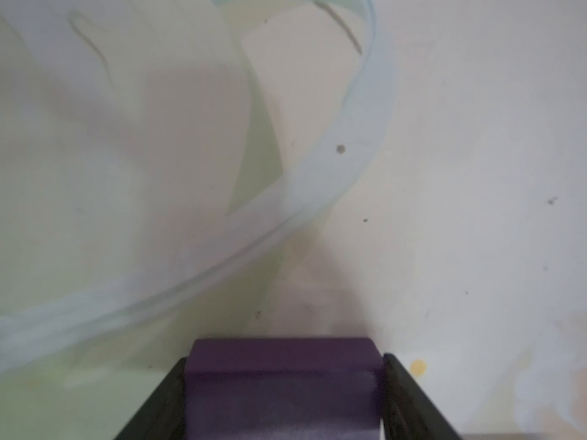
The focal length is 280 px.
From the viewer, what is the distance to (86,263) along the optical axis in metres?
0.092

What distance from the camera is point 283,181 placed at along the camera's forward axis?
0.091 m

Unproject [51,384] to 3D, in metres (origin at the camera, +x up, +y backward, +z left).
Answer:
(-0.054, -0.099, 0.085)

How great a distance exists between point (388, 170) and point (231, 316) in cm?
7.0

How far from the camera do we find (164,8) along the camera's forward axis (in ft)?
0.258

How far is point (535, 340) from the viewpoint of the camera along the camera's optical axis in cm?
10.7

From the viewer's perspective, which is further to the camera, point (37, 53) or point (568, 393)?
point (568, 393)

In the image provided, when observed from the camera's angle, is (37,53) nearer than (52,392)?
Yes

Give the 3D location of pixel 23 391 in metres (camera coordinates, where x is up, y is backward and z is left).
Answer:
(-0.056, -0.099, 0.094)

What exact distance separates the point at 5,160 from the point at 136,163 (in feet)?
0.126

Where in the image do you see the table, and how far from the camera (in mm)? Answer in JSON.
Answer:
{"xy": [507, 142], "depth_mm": 93}

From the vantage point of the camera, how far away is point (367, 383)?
0.284ft

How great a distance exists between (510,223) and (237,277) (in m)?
0.094

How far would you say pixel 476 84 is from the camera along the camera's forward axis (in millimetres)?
89

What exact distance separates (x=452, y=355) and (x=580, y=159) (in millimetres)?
76

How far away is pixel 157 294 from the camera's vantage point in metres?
0.095

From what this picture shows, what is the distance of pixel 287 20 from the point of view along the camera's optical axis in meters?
0.082

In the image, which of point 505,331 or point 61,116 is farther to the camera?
point 505,331
